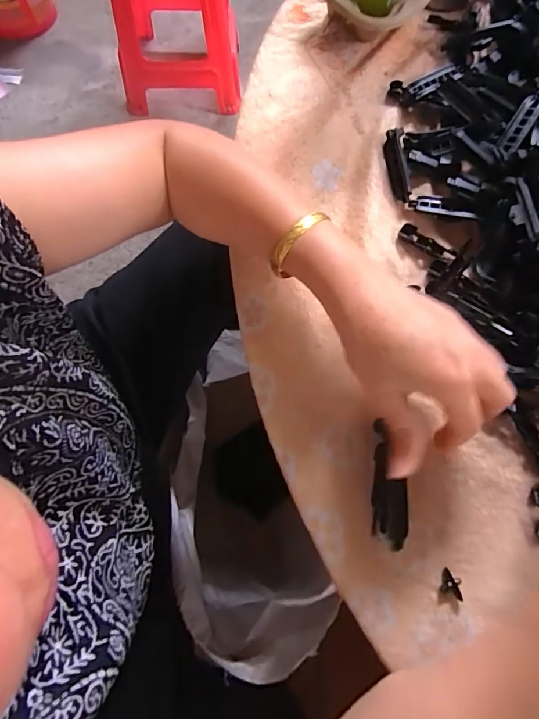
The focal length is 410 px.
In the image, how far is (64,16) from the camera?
1.256 m

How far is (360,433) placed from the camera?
0.308m

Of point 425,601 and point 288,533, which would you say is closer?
point 425,601

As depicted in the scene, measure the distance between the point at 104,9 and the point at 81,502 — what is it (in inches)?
68.24

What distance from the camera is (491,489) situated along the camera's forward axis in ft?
1.001

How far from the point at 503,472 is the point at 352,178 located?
0.258 metres

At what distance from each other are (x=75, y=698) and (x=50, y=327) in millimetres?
209

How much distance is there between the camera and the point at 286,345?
1.066ft

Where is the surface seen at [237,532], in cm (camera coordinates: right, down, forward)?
(-5.6, 31.3, 88.2)

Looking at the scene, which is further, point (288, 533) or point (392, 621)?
point (288, 533)

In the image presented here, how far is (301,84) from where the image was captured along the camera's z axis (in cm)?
36.9

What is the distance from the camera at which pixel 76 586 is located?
29.5 cm

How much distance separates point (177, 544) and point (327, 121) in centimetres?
50.2

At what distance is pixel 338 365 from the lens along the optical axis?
1.052ft

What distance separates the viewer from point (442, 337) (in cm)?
24.3

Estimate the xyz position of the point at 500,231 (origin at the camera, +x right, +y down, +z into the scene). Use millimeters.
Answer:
(186, -105, 310)

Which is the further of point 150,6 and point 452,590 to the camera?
point 150,6

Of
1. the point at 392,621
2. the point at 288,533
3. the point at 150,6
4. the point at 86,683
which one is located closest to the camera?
the point at 86,683

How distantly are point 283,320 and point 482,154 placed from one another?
22.1 centimetres

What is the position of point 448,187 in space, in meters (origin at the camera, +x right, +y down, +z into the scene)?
(0.155, -0.150, 0.327)

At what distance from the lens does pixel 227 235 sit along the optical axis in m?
0.312

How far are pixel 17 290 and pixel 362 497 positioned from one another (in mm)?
255

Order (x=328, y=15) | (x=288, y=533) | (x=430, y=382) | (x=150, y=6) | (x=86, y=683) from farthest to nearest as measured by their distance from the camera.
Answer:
(x=150, y=6), (x=288, y=533), (x=328, y=15), (x=86, y=683), (x=430, y=382)
